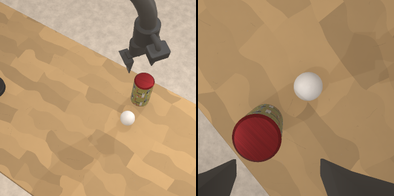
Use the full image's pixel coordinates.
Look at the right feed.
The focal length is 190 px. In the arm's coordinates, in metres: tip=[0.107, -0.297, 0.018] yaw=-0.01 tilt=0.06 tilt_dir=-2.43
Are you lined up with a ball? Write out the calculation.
Ball: at (308, 86)
Spot straight below the gripper: (281, 135)
Offset right in the picture ≈ 0.041 m
Offset up in the picture ≈ 0.061 m
Picture right, in the arm's axes = (cos(yaw), sin(yaw)) = (cos(-0.01), sin(-0.01)) = (1.000, -0.010)
Picture up, in the arm's axes = (-sin(yaw), cos(yaw)) = (0.010, 1.000)
Move = offset right · picture right + offset up · picture up = 0.041 · (1.000, -0.010) + 0.061 · (0.010, 1.000) = (0.042, 0.061) m
New position = tip + move = (0.107, -0.297) + (0.042, 0.061) = (0.149, -0.236) m
Length of the move = √(0.042² + 0.061²) = 0.074 m
Lined up (within 0.02 m)? 0.074 ≥ 0.02, so no
